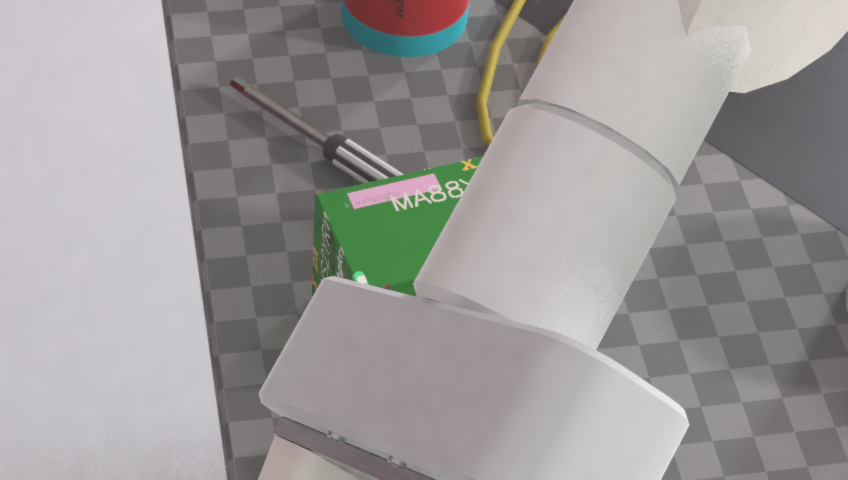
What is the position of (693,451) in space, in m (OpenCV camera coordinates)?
(0.122, 0.095, 0.900)

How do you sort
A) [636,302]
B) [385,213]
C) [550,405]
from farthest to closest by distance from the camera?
[636,302] > [385,213] > [550,405]

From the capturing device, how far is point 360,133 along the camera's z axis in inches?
40.20

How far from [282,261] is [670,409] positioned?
0.524 m

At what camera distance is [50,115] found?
1.910 metres

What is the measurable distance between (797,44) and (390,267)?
0.362m

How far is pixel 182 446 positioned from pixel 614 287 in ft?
3.935

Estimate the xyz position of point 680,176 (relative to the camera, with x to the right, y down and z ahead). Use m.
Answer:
(0.066, -0.016, 0.512)

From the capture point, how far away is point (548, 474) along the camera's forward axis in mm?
439

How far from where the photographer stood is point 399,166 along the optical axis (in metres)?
1.007

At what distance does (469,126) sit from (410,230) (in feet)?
0.525

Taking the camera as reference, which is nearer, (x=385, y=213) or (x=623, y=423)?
(x=623, y=423)

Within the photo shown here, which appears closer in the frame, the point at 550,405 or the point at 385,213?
the point at 550,405

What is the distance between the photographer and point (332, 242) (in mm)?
882

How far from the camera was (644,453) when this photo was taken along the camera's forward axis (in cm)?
44.9

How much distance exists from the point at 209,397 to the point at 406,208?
0.840 m

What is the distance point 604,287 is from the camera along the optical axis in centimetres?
49.8

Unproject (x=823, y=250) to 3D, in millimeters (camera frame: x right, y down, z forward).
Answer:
(198, 5, 987)

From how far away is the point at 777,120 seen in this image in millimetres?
1046

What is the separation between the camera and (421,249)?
87.5 cm

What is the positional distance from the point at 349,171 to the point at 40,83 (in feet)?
3.318

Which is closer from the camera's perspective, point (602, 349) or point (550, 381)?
point (550, 381)

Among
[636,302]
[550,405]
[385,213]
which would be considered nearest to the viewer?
[550,405]
